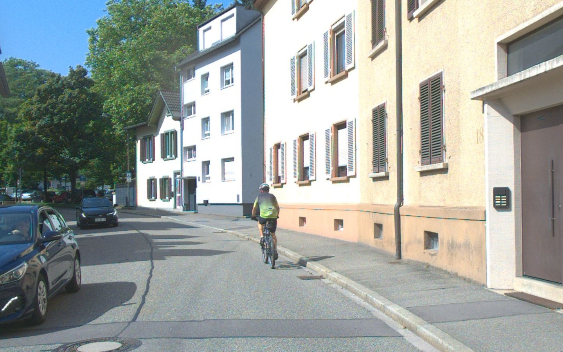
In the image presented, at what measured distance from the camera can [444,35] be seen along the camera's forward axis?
11141mm

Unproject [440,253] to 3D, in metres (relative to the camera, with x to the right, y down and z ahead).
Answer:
(2.82, 1.31, 11.17)

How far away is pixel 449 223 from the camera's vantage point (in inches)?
420

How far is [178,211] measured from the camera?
46.0m

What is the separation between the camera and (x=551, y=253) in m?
8.49

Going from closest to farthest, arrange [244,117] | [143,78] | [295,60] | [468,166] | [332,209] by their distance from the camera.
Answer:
[468,166] → [332,209] → [295,60] → [244,117] → [143,78]

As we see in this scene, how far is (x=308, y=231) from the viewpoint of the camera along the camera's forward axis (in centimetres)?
2125

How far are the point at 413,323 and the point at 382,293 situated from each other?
1.79 metres

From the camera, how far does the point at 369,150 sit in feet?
53.3

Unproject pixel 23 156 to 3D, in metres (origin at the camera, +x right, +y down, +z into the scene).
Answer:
(-26.19, -1.90, 64.43)

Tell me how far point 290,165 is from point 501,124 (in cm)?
1480

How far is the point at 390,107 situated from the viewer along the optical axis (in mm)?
14397

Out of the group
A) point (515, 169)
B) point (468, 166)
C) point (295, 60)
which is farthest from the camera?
point (295, 60)

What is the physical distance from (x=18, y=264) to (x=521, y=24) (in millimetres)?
7112

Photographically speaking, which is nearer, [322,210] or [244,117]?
[322,210]

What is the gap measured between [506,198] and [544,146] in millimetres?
920

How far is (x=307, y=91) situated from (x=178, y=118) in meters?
25.9

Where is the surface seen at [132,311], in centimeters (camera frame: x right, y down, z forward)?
(-197, 169, 828)

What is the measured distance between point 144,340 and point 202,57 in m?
37.8

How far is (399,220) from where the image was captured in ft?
43.7

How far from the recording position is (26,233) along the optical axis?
937 cm

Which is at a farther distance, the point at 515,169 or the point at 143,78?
the point at 143,78

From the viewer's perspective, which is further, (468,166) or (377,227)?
(377,227)
